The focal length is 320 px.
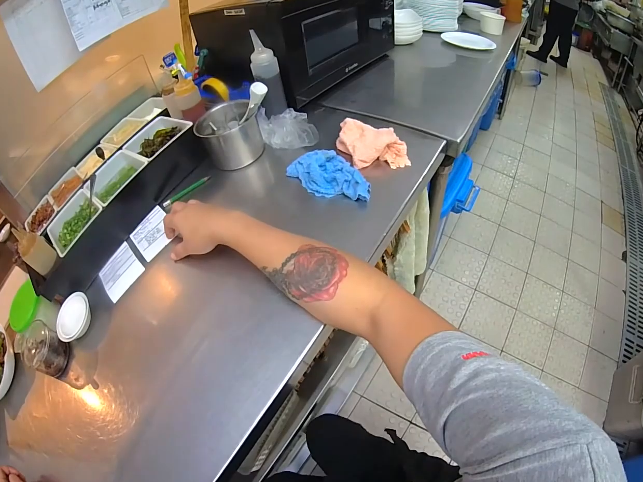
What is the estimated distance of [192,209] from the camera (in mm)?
410

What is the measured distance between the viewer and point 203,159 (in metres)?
0.607

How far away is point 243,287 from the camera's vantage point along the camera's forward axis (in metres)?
0.406

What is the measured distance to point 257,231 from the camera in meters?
0.376

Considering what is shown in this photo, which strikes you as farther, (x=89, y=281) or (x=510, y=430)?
(x=89, y=281)

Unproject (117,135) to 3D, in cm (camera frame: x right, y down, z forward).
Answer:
(-47.8, -25.4, 60.9)

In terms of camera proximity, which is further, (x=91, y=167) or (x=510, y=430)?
(x=91, y=167)

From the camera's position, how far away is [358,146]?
0.503m

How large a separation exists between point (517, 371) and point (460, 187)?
753mm

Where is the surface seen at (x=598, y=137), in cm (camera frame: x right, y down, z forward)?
(212.8, -88.5, 171.3)

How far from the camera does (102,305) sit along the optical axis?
431 mm

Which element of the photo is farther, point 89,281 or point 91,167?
point 91,167

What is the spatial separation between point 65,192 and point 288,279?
1.952 ft

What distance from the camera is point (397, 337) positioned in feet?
0.915

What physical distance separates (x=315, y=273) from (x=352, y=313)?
0.187ft

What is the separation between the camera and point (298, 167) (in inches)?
19.95

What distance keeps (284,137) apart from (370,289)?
357 millimetres

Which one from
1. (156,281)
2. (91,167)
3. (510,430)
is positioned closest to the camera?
(510,430)

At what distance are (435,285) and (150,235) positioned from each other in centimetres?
110.4

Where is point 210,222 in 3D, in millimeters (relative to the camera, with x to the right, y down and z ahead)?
(-141, -25, 389)

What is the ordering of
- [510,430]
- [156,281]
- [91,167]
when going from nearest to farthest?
[510,430], [156,281], [91,167]

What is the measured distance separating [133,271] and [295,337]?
0.968 ft

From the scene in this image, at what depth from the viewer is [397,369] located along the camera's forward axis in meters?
0.269
